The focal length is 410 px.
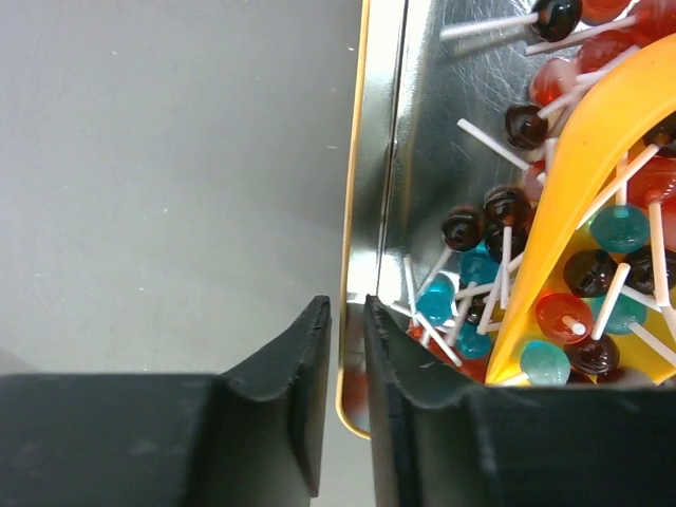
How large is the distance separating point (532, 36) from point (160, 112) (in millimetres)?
157

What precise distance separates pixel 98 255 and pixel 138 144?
3.04 inches

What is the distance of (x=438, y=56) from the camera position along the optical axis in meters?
0.140

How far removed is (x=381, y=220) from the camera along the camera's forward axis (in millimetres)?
165

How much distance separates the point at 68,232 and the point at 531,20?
254mm

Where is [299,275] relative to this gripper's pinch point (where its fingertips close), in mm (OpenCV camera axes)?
(-21, -9, 43)

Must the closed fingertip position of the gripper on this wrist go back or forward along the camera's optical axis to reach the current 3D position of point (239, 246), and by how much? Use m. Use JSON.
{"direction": "forward", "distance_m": 0.050}

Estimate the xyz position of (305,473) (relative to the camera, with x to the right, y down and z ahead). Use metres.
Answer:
(-0.008, 0.047, 0.088)

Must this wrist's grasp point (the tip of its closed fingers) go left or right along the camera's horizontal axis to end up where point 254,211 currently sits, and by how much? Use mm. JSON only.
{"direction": "left", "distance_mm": 42}

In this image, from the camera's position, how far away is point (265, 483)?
60mm

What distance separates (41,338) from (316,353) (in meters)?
0.272

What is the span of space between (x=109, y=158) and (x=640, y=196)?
0.226 metres

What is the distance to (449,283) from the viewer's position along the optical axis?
15.7 centimetres

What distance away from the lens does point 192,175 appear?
0.195 metres

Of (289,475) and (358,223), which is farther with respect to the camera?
(358,223)

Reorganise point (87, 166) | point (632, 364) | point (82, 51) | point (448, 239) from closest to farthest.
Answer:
point (632, 364)
point (448, 239)
point (82, 51)
point (87, 166)

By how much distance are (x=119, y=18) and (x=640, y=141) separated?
0.676 feet

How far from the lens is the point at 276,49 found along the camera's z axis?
0.530 ft

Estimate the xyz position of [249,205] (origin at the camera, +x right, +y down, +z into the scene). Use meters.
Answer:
(-0.043, -0.022, 0.189)

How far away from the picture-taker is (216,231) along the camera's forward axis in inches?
7.91

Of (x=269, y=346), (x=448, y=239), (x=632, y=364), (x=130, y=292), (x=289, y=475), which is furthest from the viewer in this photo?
(x=130, y=292)

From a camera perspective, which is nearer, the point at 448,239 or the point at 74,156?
the point at 448,239

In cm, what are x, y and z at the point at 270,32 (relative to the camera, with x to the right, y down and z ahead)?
(-2.8, -8.7, 16.0)

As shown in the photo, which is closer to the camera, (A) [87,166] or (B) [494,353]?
(B) [494,353]

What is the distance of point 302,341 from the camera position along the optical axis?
10.1 centimetres

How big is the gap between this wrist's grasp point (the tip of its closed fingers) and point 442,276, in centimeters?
4.0

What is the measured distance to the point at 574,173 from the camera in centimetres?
9.2
